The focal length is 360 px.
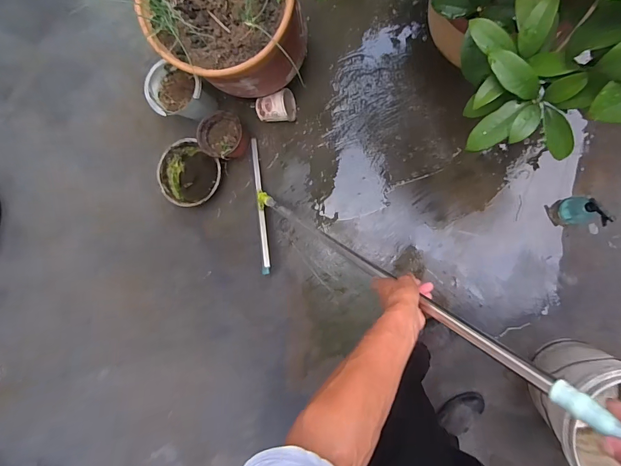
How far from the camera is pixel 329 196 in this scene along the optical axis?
129.8cm

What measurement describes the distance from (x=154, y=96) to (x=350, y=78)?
2.223 feet

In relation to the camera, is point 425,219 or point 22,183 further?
point 22,183

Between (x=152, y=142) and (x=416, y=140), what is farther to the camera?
(x=152, y=142)

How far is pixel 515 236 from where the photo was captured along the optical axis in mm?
1144

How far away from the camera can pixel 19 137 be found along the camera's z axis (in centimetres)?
154.7

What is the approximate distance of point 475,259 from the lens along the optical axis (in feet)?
3.92

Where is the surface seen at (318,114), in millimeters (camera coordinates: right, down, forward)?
(35, -439, 1318)

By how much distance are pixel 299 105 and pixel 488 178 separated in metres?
0.72

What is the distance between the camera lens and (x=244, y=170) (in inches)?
54.46

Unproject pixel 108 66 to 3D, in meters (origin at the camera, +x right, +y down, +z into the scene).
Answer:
(-0.777, -0.653, 1.474)

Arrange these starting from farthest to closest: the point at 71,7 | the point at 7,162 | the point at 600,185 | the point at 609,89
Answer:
the point at 7,162 → the point at 71,7 → the point at 600,185 → the point at 609,89

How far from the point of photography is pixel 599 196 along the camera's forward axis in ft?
3.47

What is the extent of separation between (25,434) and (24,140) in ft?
3.70

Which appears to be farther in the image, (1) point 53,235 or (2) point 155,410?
(1) point 53,235

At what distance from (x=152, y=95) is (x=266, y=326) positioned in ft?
3.00

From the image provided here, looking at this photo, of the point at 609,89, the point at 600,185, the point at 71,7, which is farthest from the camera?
the point at 71,7

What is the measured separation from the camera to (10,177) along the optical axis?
156.4 centimetres

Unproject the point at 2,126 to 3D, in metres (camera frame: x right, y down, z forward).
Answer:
(-1.174, -0.417, 1.519)

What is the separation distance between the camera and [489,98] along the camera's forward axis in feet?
1.08

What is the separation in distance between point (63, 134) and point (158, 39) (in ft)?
2.59

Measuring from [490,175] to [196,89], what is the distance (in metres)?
1.02

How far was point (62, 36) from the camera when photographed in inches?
57.02
